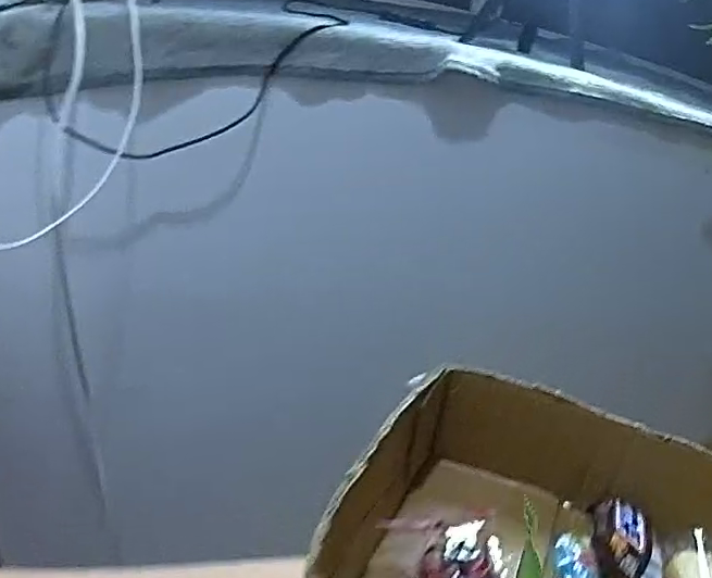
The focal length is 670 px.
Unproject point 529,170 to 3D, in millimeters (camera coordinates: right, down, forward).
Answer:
(164, -120, 636)

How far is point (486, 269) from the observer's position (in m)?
0.682

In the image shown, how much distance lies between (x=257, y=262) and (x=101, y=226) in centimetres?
15.9

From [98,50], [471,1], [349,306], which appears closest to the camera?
[98,50]

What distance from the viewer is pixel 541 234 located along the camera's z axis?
26.38 inches

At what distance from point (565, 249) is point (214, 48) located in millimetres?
406

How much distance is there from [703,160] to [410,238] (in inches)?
12.89

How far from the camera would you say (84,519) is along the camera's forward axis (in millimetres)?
751

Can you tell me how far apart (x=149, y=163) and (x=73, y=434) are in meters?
0.313

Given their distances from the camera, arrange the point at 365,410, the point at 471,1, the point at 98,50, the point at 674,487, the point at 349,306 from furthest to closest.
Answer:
the point at 471,1 > the point at 365,410 > the point at 349,306 > the point at 98,50 > the point at 674,487

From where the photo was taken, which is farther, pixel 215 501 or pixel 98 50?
pixel 215 501

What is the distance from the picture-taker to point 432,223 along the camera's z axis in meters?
0.651

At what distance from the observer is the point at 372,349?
705mm

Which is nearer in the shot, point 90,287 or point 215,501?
point 90,287

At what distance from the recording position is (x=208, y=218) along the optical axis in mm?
621

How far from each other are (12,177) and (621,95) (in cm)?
58.3

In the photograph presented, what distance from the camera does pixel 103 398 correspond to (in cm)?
68.7

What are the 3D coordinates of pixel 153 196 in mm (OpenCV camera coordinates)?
(-191, -92, 605)

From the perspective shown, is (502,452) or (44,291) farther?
(44,291)

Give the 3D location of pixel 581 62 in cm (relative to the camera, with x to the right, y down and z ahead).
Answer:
(21.1, -23.9, 62.8)

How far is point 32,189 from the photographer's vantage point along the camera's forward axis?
0.579 metres

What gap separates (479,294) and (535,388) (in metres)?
0.371

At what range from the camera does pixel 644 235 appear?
0.684 meters
